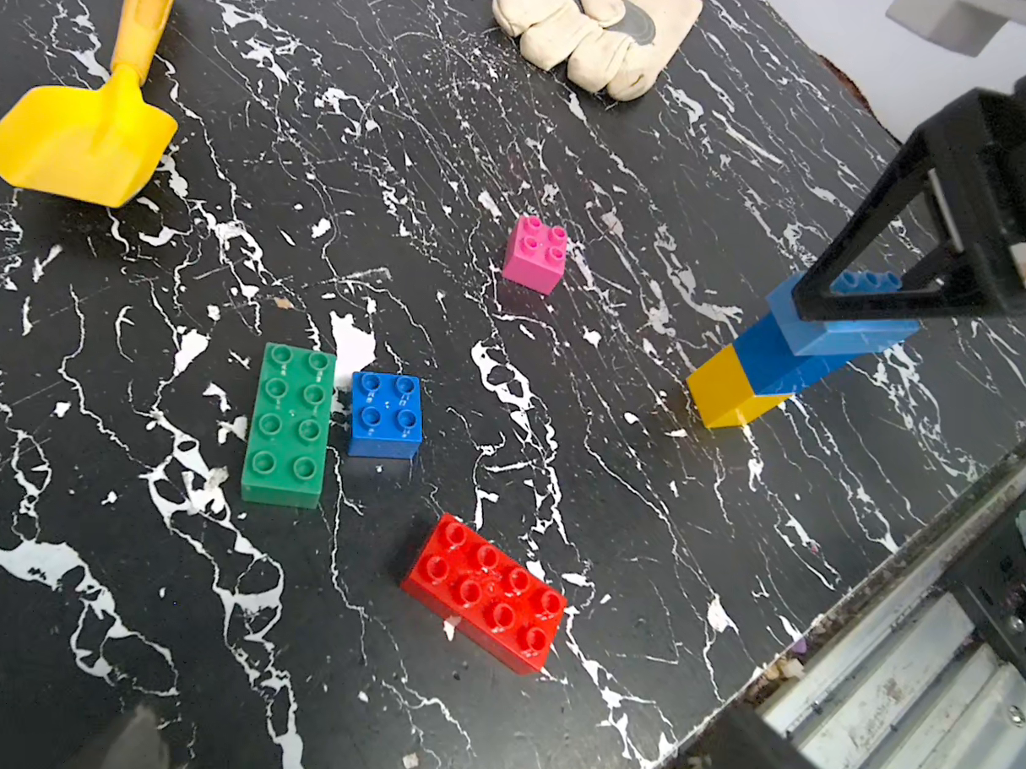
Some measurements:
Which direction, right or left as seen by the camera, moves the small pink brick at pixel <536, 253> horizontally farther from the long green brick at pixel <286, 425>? right
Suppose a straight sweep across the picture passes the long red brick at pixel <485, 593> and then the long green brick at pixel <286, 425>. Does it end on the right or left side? left
